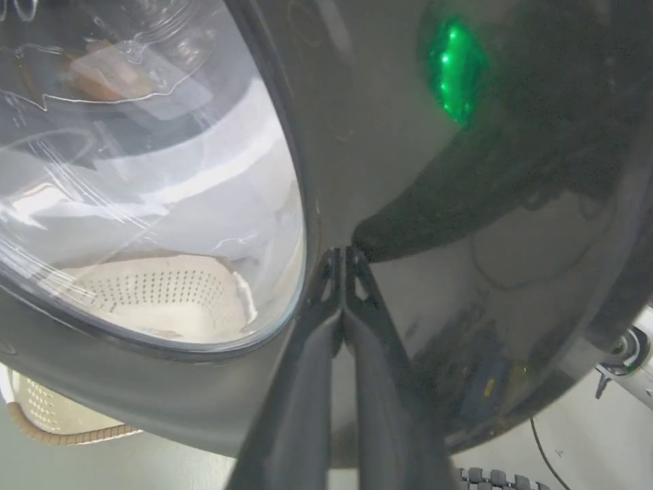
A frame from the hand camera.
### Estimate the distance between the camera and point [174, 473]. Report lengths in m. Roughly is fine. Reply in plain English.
Somewhere near 0.50 m.

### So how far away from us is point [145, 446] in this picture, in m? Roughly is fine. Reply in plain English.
0.50 m or so.

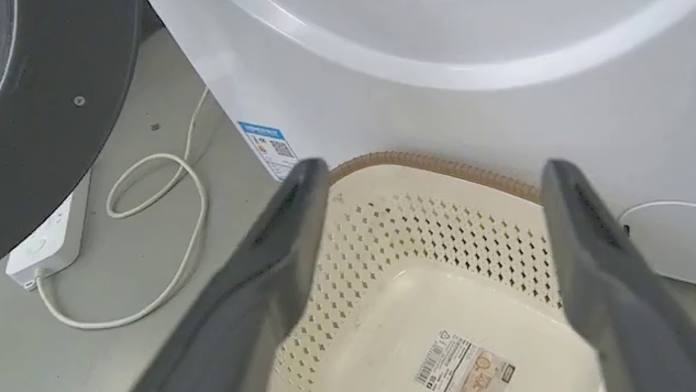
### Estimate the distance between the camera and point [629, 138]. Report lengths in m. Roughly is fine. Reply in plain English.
Somewhere near 0.35 m.

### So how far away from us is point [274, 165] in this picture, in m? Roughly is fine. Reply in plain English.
0.70 m or so.

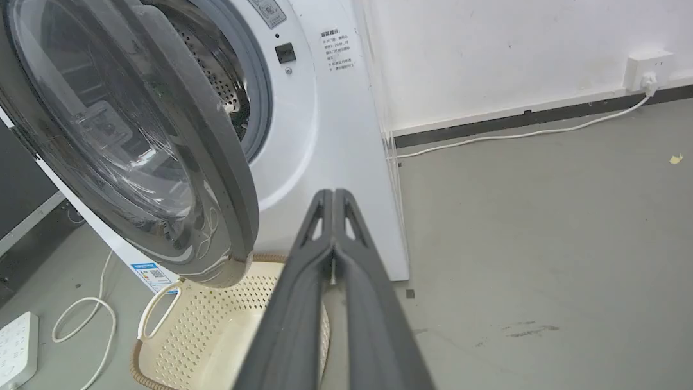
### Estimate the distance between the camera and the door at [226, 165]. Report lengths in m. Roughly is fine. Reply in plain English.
Somewhere near 0.24 m.

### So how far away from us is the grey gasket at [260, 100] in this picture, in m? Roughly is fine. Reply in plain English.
0.43 m or so.

